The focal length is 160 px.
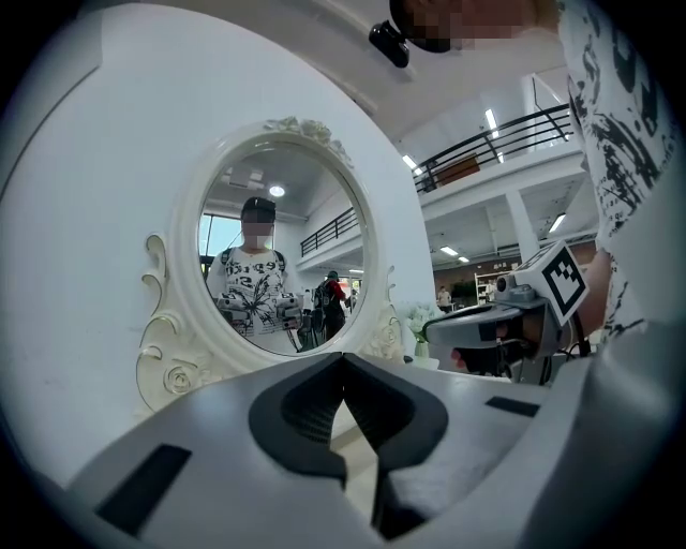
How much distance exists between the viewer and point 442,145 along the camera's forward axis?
280.7 cm

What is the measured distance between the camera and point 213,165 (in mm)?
226

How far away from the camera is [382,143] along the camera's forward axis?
2.706 feet

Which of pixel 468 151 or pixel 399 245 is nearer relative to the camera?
pixel 399 245

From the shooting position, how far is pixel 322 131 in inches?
15.72

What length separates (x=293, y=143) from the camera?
1.247 ft

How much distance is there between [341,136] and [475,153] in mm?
3534

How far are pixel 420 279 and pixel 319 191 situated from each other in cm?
62.1

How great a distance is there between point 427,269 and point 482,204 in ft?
8.14

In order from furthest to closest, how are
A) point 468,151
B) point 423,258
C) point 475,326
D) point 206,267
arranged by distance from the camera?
point 468,151, point 423,258, point 206,267, point 475,326

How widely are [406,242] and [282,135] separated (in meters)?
0.63

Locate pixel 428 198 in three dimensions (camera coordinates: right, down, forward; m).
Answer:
(1.598, -1.423, 2.677)

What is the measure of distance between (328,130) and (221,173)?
0.36 meters

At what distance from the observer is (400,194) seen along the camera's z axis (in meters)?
0.80

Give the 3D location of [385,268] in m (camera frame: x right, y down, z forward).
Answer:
(0.134, -0.019, 0.503)

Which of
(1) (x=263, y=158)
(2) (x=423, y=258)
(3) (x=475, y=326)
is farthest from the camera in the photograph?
(2) (x=423, y=258)

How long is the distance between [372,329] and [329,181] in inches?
18.98

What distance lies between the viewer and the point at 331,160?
1.504 ft

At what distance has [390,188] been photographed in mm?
709

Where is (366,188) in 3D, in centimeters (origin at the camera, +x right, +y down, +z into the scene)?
(7.8, -29.3, 50.7)

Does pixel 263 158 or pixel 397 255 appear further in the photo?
pixel 397 255

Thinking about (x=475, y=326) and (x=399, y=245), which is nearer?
(x=475, y=326)

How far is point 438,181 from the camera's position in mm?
2683
